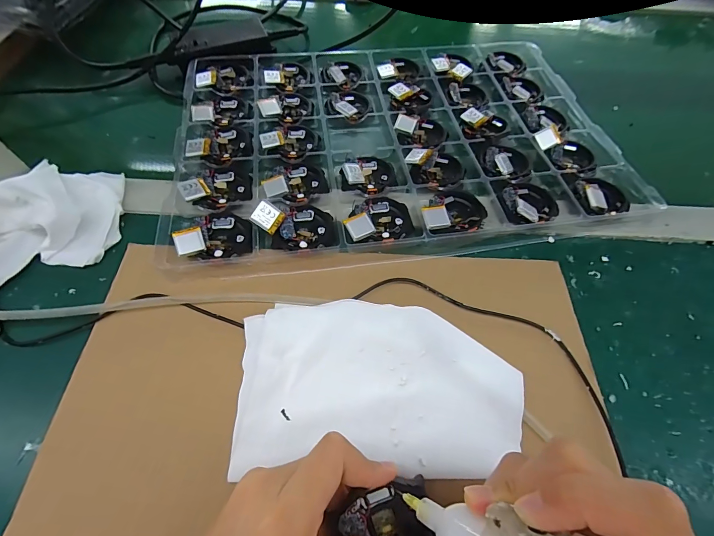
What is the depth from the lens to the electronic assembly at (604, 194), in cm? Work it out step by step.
Opposite edges: (575, 196), (625, 196)
Real span parallel to the image plane ≈ 4.7 cm
Span in the image = 625 - 575 = 50 px
Focal length ≈ 340 px
Distance = focal length × real span / span in the image = 340 × 4.7 / 50 = 32.0 cm
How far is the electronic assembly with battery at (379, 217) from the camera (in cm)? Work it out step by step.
Opposite edges: (343, 223), (411, 218)
Real span parallel to the image plane ≈ 6.1 cm
Span in the image = √((411 - 343)² + (223 - 218)²) = 68 px
Distance = focal length × real span / span in the image = 340 × 6.1 / 68 = 30.5 cm
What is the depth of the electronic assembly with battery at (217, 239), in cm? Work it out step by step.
Opposite edges: (171, 236), (252, 230)
Real span parallel to the image plane ≈ 6.9 cm
Span in the image = √((252 - 171)² + (236 - 230)²) = 81 px
Distance = focal length × real span / span in the image = 340 × 6.9 / 81 = 29.0 cm
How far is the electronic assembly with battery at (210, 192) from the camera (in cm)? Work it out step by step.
Opposite edges: (177, 187), (252, 183)
Real span parallel to the image plane ≈ 6.9 cm
Span in the image = √((252 - 177)² + (187 - 183)²) = 75 px
Distance = focal length × real span / span in the image = 340 × 6.9 / 75 = 31.3 cm
